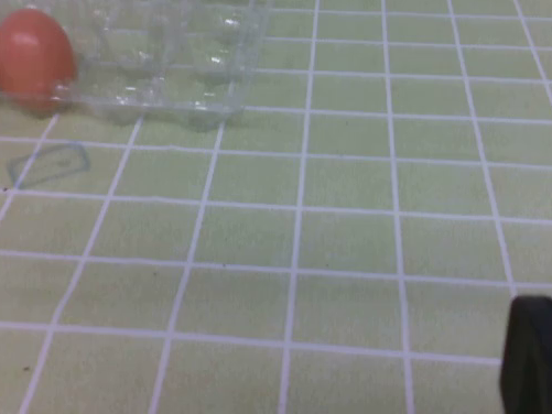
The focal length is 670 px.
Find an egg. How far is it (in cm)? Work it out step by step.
Pixel: (32, 51)
Endpoints: (7, 93), (59, 25)
Span in the image = √((59 − 7)² + (93 − 25)²) = 86 px
Real span ≈ 4.7 cm
Distance from the camera = focal length × real span ÷ span in the image = 670 × 4.7 ÷ 86 = 36.6 cm
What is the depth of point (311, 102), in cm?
40.1
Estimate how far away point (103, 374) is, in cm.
26.8
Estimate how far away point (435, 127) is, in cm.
38.5
